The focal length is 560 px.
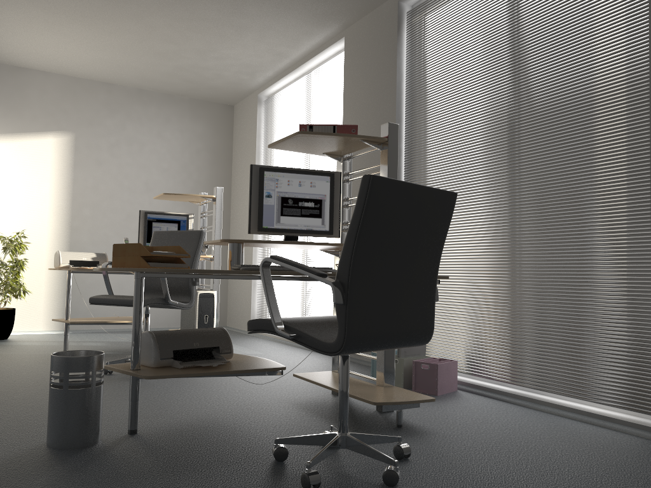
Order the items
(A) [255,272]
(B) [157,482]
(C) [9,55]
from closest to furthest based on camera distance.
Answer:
(B) [157,482]
(A) [255,272]
(C) [9,55]

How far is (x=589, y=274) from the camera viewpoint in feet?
9.87

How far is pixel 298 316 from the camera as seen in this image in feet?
19.1

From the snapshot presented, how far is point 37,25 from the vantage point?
5.26 m

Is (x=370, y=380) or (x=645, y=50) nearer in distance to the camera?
(x=645, y=50)

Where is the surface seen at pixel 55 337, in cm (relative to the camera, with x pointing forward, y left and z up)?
(604, 289, -100)

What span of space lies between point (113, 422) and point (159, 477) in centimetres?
82

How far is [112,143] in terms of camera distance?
6.81 m

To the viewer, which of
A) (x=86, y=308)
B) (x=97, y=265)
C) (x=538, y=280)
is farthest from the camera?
(x=86, y=308)

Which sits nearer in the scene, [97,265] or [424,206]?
[424,206]

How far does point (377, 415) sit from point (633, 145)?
74.3 inches

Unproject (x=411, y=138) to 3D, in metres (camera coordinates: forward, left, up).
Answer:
(4.39, -0.67, 0.82)

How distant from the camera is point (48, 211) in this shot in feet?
21.1

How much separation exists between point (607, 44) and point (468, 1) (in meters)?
1.23

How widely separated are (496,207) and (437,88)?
3.59 ft

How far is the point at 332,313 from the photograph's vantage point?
5.50 metres

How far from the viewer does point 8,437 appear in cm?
239

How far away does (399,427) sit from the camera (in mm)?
2703

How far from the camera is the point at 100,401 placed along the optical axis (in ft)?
7.71

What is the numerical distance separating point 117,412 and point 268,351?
2523 mm

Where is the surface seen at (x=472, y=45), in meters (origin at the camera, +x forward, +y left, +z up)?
(3.85, -1.00, 1.36)

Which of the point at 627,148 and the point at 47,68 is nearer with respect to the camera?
the point at 627,148

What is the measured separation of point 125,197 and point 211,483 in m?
5.52
